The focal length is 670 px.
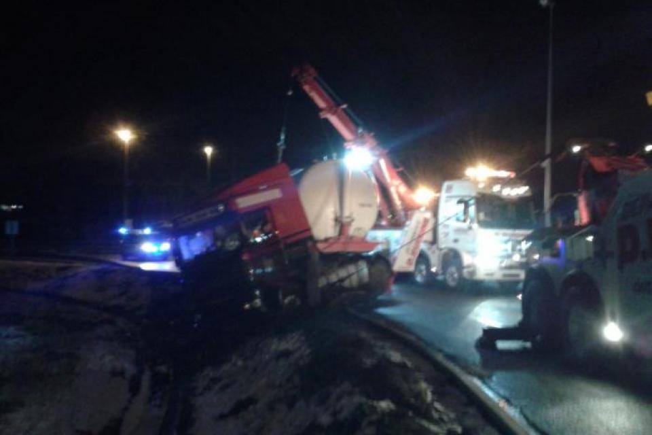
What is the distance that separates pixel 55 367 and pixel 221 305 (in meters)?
4.91

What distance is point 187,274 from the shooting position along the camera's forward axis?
49.5 ft

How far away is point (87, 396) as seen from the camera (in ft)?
29.7

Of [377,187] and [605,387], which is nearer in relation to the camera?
[605,387]

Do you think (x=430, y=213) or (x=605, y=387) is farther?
(x=430, y=213)

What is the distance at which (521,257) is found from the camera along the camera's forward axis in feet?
59.0

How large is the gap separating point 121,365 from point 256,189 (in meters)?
4.42

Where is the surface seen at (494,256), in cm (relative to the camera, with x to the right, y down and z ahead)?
(457, 106, 1817)

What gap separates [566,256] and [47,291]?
14001 mm

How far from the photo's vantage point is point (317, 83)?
18.1 metres

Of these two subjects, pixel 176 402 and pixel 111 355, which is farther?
pixel 111 355

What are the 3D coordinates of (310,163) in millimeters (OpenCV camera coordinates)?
(-356, -1206, 14938)

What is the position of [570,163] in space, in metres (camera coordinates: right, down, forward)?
(3.98, -0.88, 10.90)

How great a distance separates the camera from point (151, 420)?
8.79 metres

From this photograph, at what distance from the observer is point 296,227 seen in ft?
45.2

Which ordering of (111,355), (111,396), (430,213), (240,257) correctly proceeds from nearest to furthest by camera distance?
(111,396), (111,355), (240,257), (430,213)

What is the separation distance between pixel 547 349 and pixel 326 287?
5457 millimetres

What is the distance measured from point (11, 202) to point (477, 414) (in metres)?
59.2

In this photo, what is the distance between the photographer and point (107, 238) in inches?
1907

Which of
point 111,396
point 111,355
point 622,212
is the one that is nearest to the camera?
point 622,212

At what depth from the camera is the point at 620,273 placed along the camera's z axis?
24.7 ft

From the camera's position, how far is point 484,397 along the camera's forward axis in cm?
678

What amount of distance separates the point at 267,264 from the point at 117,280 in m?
7.45
